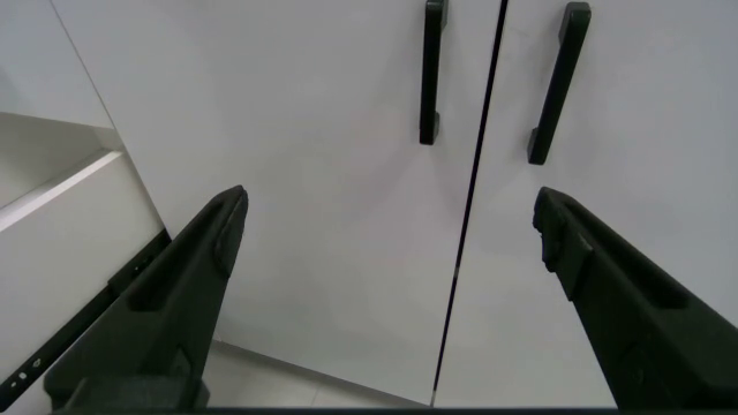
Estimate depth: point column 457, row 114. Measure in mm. Approximately 288 millimeters.
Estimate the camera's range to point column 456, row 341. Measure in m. Approximately 0.48 meters.
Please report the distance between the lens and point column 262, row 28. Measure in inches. Approximately 11 inches.
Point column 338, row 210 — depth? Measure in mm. Approximately 390 millimeters.
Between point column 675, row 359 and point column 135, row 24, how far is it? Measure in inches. Approximately 16 inches.
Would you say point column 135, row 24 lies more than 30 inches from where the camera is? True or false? False.
